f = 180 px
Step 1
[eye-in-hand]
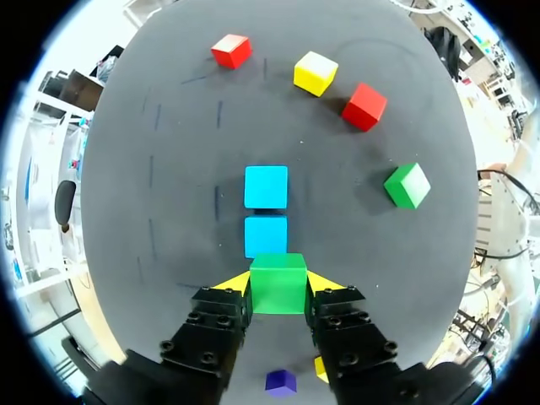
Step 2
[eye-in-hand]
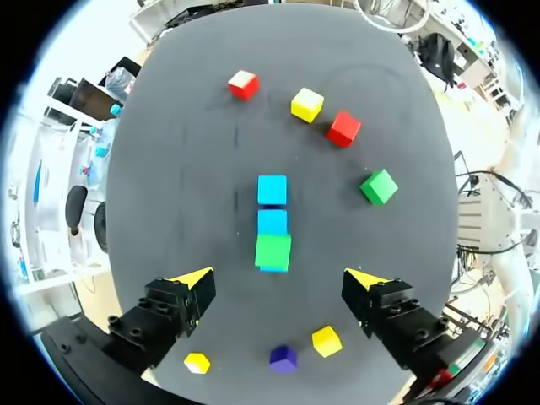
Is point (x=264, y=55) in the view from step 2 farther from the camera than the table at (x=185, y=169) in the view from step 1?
yep

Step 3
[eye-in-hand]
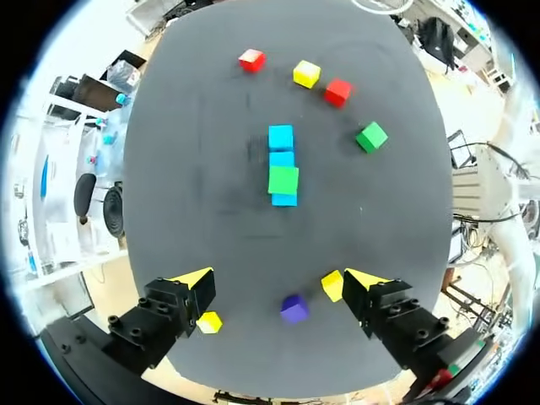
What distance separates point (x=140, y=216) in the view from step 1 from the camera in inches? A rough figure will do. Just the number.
6

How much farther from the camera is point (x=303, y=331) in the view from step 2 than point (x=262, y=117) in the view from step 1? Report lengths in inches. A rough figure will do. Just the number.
2

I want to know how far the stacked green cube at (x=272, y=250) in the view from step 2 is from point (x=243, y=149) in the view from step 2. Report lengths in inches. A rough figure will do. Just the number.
5

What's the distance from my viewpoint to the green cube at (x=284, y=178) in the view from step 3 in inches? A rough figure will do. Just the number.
7

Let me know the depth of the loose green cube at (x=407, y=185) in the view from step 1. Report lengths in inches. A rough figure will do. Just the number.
5

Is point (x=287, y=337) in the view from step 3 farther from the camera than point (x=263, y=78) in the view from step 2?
yep

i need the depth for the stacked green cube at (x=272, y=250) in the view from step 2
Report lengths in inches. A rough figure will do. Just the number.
6

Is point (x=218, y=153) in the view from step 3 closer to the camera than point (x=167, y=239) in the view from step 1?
nope

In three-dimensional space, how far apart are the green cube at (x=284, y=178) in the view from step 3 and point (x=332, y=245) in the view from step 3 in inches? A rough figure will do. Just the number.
5

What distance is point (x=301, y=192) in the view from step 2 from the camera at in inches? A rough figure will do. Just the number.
8

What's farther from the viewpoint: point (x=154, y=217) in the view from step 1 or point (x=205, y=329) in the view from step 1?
point (x=154, y=217) in the view from step 1

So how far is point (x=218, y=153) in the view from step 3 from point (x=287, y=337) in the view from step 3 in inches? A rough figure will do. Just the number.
13

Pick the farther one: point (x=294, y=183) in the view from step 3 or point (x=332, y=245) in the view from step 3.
point (x=332, y=245) in the view from step 3

